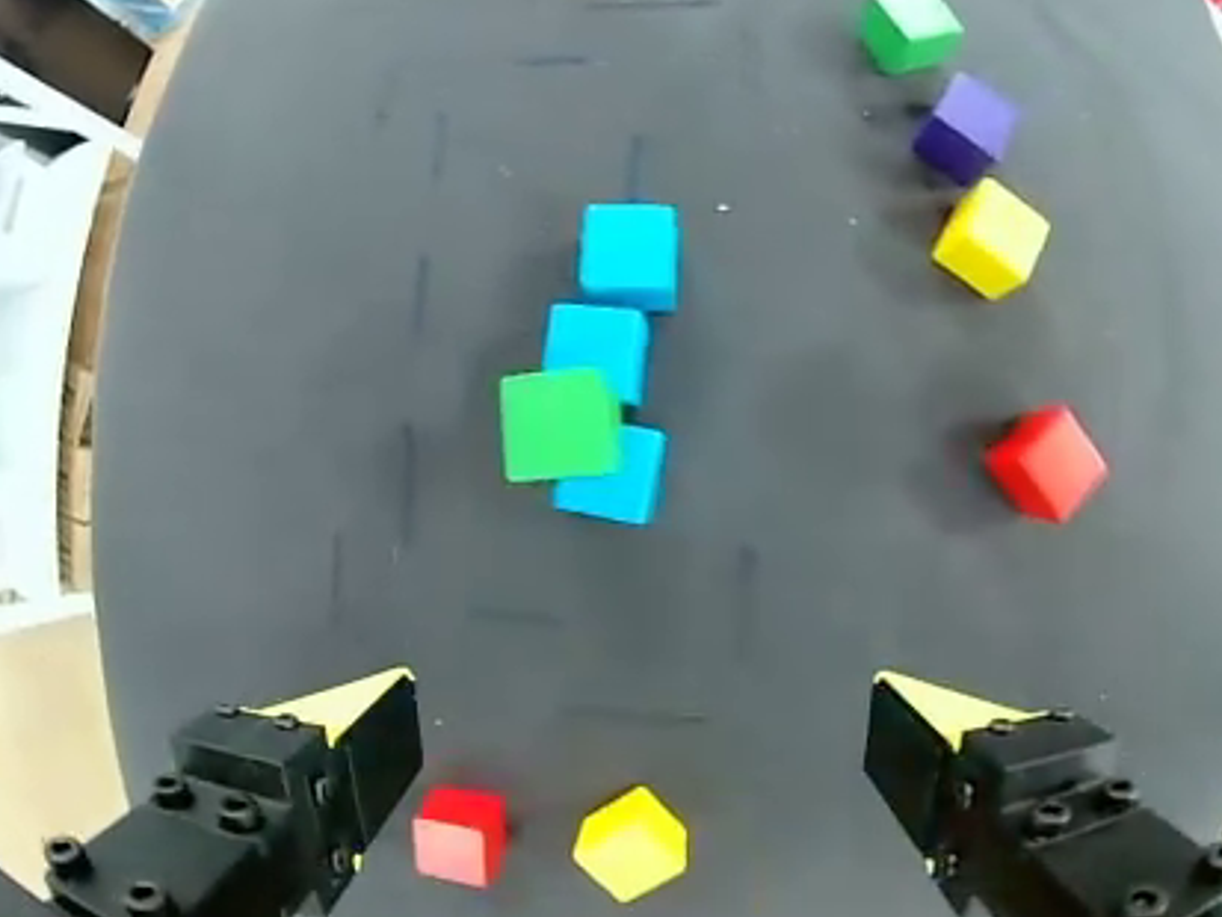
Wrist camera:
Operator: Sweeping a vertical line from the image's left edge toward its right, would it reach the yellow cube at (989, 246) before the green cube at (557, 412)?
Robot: No
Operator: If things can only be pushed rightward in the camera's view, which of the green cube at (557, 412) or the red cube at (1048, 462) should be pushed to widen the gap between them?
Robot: The red cube
